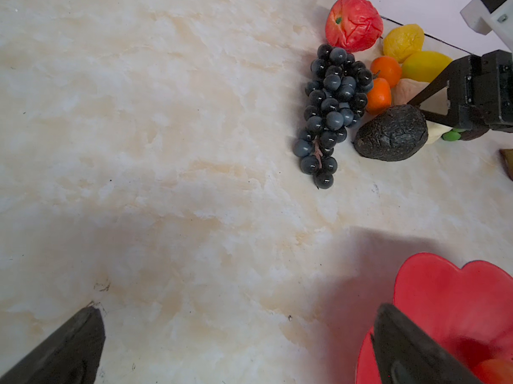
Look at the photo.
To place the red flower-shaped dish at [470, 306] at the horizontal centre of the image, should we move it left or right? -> left
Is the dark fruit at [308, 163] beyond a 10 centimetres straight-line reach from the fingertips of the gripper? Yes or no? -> yes
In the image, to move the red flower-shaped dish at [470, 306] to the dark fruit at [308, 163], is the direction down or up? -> up
